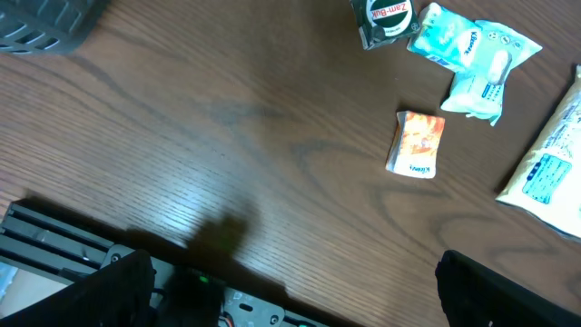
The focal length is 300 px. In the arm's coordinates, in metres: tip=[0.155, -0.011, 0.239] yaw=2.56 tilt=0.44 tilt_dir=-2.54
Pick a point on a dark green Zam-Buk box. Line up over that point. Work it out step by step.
Dark green Zam-Buk box: at (386, 17)
Spot straight below the gripper: (254, 181)
Offset right in the picture: about 0.145 m
Offset up in the picture: about 0.186 m
Picture right, in the arm's axes = (cos(yaw), sin(yaw)) = (cos(2.56), sin(2.56)) = (-0.836, 0.549)
Picture up, in the arm's axes = (-sin(yaw), cos(yaw)) = (-0.549, -0.836)
Move = offset right * picture right + offset up * picture up = 0.145 * (-0.836, 0.549) + 0.186 * (-0.549, -0.836) = (-0.223, -0.076) m
Target = tip + move = (0.155, -0.011) + (-0.223, -0.076) = (-0.068, -0.087) m
Length of the move = sqrt((-0.223)^2 + (-0.076)^2) = 0.236 m
Already lined up (within 0.02 m)? 0.236 >= 0.02, so no
